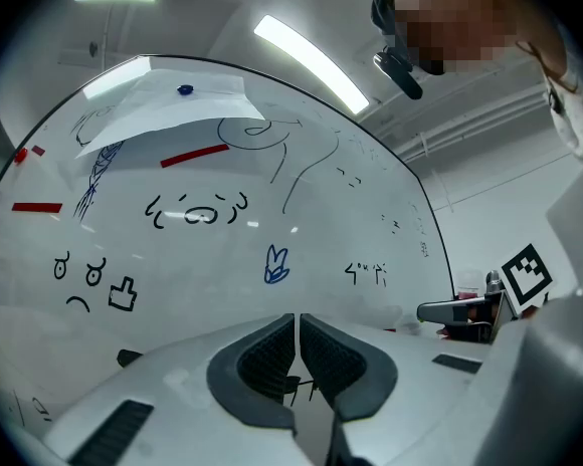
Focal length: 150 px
far object the blue scribble @ (276, 266) vs point (212, 326): The blue scribble @ (276, 266).
farther of point (390, 219) and point (353, 136): Point (353, 136).
point (155, 277) depth value: 91 millimeters.
